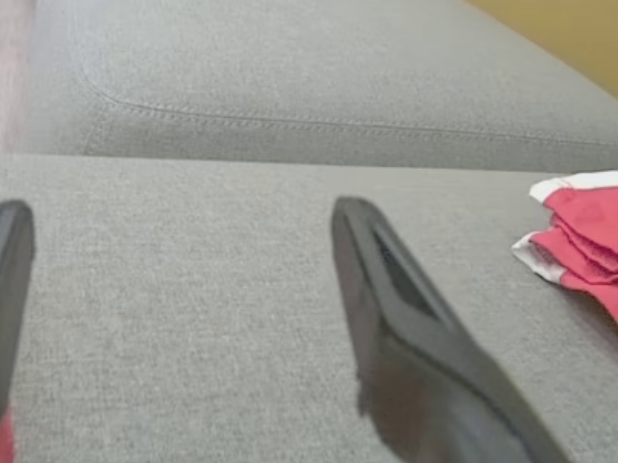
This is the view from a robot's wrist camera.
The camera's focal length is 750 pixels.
**Give me the range from the camera to the spot at (325, 407).
A) 24.3cm B) 34.2cm**
A

**Distance of the spot at (534, 26) from the lens?
A) 98.4cm B) 53.9cm**
A

**From this vantage point, how far off is the spot at (114, 144)?
A) 10.0cm B) 17.5cm C) 30.9cm D) 54.5cm**
D

**Give an estimate of the distance between the spot at (338, 60) and the spot at (91, 457).
A) 49.5cm B) 35.1cm**
A

